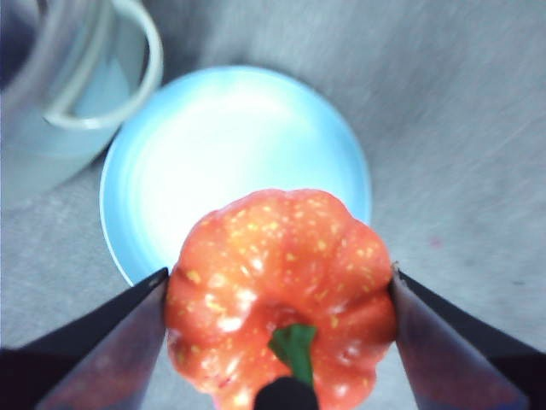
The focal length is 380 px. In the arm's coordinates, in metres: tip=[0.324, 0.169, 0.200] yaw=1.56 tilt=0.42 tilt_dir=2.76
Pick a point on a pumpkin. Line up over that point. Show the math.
Pumpkin: pixel (281, 295)
Spot straight below the gripper: (279, 278)
Gap right in the image ≈ -0.005 m
Gap up in the image ≈ 0.001 m
Image right, in the arm's axes = (cos(yaw), sin(yaw)) = (cos(1.56), sin(1.56)) = (0.011, 1.000)
Image up, in the arm's axes = (-sin(yaw), cos(yaw)) = (-1.000, 0.011)
Move = gap right × image right + gap up × image up = -0.005 × (0.011, 1.000) + 0.001 × (-1.000, 0.011) = (-0.001, -0.005) m
Target = tip + move = (0.324, 0.169) + (-0.001, -0.005) = (0.323, 0.164) m
Distance to move = √((-0.001)² + (-0.005)²) = 0.005 m
Lined up already (within 0.02 m)? 0.005 < 0.02, so yes
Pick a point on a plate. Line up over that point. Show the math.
Plate: pixel (238, 162)
Spot straight below the gripper: (279, 278)
Gap right in the image ≈ -0.005 m
Gap up in the image ≈ 0.062 m
Image right, in the arm's axes = (cos(yaw), sin(yaw)) = (cos(1.56), sin(1.56)) = (0.011, 1.000)
Image up, in the arm's axes = (-sin(yaw), cos(yaw)) = (-1.000, 0.011)
Move = gap right × image right + gap up × image up = -0.005 × (0.011, 1.000) + 0.062 × (-1.000, 0.011) = (-0.062, -0.004) m
Target = tip + move = (0.324, 0.169) + (-0.062, -0.004) = (0.262, 0.165) m
Distance to move = √((-0.062)² + (-0.004)²) = 0.062 m
Lined up already (within 0.02 m)? 0.062 ≥ 0.02, so no
